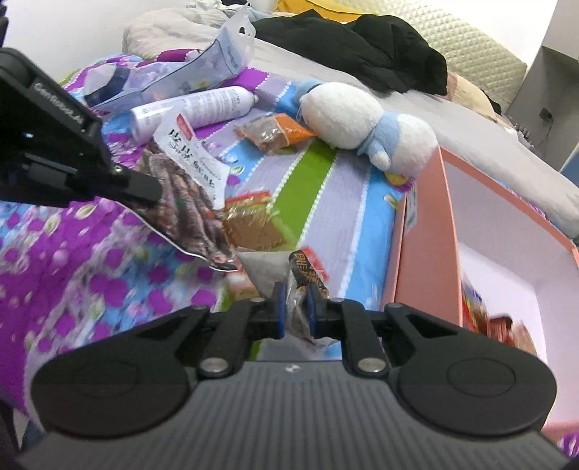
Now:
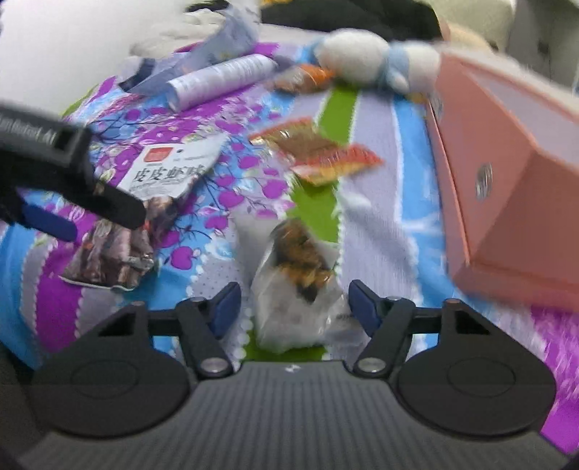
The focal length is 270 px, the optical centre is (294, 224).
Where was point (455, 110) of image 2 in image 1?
[423, 243]
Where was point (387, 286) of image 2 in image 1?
hidden
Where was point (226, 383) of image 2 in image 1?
on the gripper
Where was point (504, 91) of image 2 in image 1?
[492, 199]
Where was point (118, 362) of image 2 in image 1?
on the gripper
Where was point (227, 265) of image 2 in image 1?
hidden
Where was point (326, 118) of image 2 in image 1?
[285, 196]
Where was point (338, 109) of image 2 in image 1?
[303, 181]
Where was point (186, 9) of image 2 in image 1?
out of view
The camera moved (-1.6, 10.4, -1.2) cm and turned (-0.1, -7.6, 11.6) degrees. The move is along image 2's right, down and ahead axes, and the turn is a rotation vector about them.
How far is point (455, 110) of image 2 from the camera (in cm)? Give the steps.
In image 1: (423, 243)
Lens distortion: too large to triangulate
Depth by eye ≈ 21.6 cm
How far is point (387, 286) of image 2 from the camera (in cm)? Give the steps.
In image 1: hidden, so can't triangulate
Depth by eye ≈ 16.9 cm
